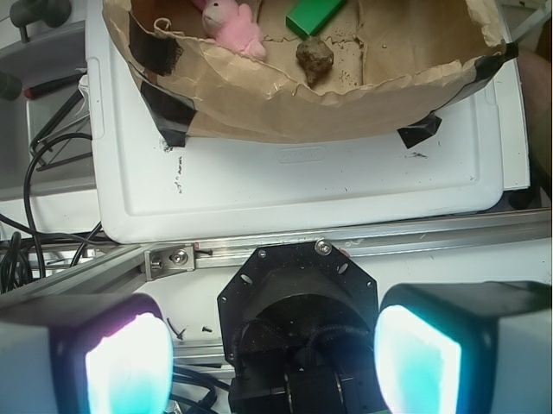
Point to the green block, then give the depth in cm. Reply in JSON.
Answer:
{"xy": [313, 15], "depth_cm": 25.9}

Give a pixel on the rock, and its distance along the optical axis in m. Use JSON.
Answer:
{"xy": [314, 57], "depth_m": 0.251}

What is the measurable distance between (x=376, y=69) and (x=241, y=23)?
0.136 metres

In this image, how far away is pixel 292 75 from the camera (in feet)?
0.902

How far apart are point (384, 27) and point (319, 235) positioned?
8.50 inches

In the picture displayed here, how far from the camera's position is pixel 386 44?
0.269 meters

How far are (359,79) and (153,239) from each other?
26.1 cm

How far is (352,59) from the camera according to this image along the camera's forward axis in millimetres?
275

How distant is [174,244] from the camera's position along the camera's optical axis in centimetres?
28.9

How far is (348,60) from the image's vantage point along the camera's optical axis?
0.275 m

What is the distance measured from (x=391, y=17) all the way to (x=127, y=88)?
27.6 centimetres

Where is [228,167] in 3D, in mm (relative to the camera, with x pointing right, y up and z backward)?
(-34, 44, -287)

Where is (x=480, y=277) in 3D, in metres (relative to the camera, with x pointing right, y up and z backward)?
(0.235, -0.072, -0.291)

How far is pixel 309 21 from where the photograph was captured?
0.259 meters

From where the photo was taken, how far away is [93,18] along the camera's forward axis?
0.895 feet

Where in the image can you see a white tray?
[294, 185]

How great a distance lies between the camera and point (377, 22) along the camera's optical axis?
0.878 feet
